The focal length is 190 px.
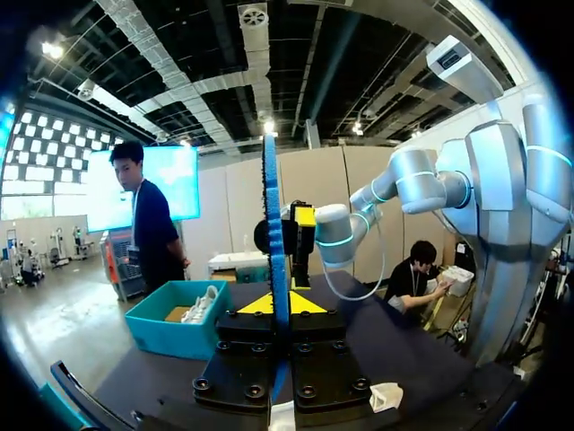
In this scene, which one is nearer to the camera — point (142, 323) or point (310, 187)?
point (142, 323)

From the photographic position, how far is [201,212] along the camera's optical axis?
2.538m

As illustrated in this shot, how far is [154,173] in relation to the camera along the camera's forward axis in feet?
4.110

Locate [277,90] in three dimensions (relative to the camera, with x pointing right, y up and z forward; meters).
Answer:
(-0.234, 3.979, 4.849)

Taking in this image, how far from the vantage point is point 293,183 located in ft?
7.526

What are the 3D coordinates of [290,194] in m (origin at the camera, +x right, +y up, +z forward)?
(0.060, 0.312, 2.311)

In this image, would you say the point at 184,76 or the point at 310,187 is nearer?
the point at 310,187

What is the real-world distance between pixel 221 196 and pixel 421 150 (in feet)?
8.103

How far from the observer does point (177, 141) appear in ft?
20.583

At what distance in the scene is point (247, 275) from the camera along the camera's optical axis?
6.617 ft

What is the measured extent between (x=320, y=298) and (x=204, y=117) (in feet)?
20.892

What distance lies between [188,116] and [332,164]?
228.95 inches

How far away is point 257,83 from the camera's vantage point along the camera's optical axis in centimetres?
405.6

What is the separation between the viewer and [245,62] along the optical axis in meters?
3.365

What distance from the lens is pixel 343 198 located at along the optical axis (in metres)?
2.234

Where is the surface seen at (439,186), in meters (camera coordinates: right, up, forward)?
(0.411, 0.090, 0.378)

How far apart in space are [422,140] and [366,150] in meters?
1.447

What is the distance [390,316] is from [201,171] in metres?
2.753

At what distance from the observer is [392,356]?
349 millimetres

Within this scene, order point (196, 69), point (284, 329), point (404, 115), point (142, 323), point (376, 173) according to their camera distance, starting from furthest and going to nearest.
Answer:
point (404, 115) > point (196, 69) > point (376, 173) > point (142, 323) > point (284, 329)

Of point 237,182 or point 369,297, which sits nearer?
point 369,297

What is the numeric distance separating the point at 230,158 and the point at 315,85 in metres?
4.509

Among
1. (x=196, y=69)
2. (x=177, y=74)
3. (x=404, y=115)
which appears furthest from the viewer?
(x=404, y=115)
